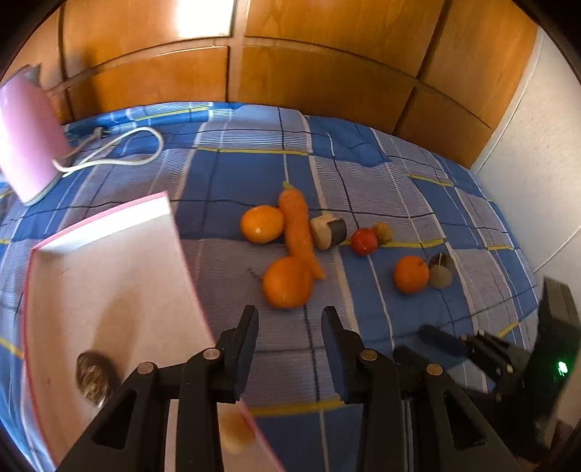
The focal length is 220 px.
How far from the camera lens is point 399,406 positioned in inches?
1.92

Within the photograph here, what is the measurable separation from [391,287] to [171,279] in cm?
21.2

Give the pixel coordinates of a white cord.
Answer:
[120,153]

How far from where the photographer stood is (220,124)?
32.1 centimetres

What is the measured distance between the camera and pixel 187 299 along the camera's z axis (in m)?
0.166

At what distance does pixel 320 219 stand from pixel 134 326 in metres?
0.195

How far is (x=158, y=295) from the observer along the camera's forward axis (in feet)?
0.531

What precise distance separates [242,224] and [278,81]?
1.077ft

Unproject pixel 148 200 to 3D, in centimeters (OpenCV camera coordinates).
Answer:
(-13.6, -5.1, 18.1)

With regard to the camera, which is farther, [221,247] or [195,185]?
[195,185]

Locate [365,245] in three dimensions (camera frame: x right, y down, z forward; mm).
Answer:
(78, -8, 218)

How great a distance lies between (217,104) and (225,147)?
0.484 feet

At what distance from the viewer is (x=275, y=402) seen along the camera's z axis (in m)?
0.136

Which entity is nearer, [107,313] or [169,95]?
[107,313]

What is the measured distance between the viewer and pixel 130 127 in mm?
314

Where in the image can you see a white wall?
(526,163)

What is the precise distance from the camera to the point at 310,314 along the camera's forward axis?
183 millimetres

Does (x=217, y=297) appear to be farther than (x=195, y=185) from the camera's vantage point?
No

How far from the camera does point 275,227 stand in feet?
0.673
